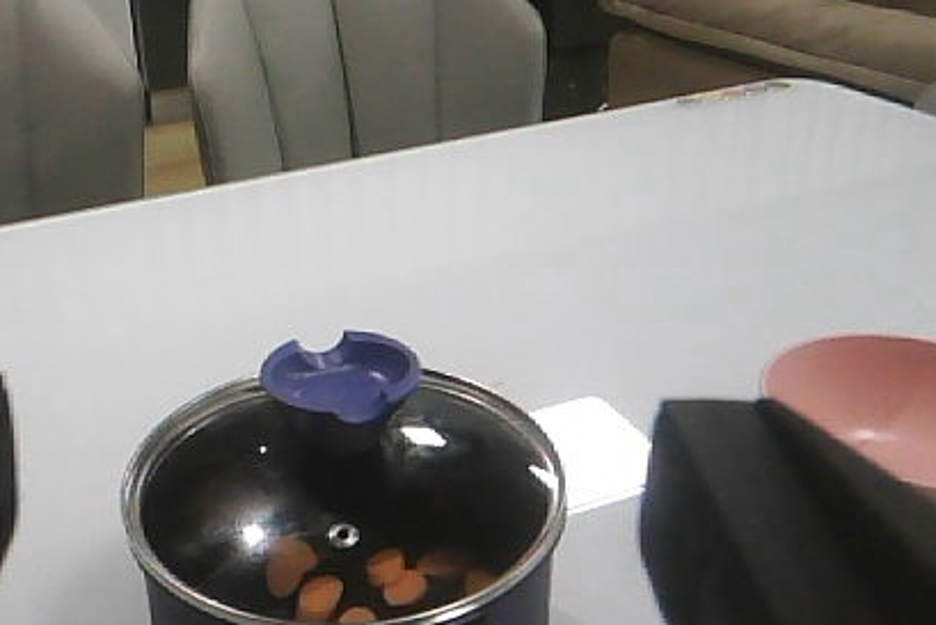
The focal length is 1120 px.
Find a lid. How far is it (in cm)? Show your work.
Location: (282, 529)
Opposite edges: (127, 521), (561, 487)
Size in pixels = sqrt((561 - 127)**2 + (521 - 487)**2) = 435 px
Real size ~ 16.5 cm
Depth = focal length * real size / size in pixels = 1120 * 16.5 / 435 = 42.5 cm
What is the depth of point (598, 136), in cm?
104.6
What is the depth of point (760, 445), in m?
0.096
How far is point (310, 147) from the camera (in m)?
1.459
